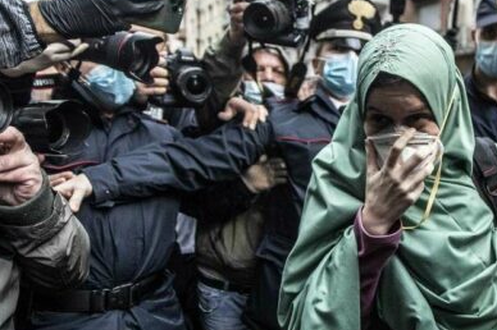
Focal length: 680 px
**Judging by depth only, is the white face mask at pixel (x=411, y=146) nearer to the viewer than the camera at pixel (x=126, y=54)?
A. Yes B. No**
A

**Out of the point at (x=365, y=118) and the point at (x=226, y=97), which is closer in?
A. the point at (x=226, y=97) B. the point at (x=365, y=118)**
B

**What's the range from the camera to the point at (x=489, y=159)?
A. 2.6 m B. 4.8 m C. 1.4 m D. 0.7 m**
C

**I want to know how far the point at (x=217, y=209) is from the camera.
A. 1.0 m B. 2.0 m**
B

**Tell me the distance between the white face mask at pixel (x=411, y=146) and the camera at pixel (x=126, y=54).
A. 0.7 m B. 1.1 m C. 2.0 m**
A

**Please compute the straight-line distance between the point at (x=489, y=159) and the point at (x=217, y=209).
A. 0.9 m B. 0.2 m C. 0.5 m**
A

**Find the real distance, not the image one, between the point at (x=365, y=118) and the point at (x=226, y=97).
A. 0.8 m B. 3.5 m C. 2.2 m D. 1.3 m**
A

